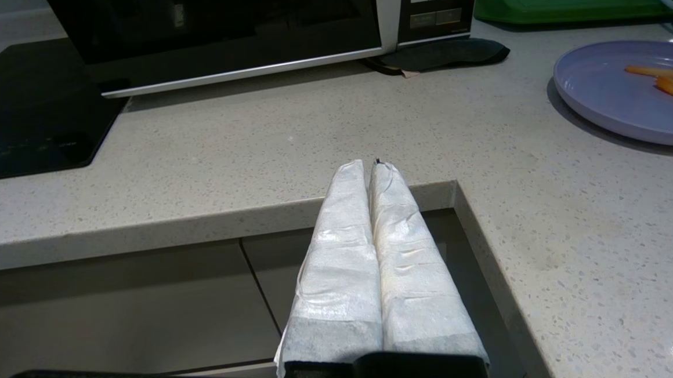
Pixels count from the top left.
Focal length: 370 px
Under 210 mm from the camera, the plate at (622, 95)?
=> no
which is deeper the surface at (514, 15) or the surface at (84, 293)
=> the surface at (514, 15)
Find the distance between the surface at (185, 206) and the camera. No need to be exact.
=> 360 mm
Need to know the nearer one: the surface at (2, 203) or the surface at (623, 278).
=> the surface at (623, 278)
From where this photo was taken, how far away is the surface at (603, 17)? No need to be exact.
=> 540 mm
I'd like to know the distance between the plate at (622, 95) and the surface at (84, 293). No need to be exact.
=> 648 mm
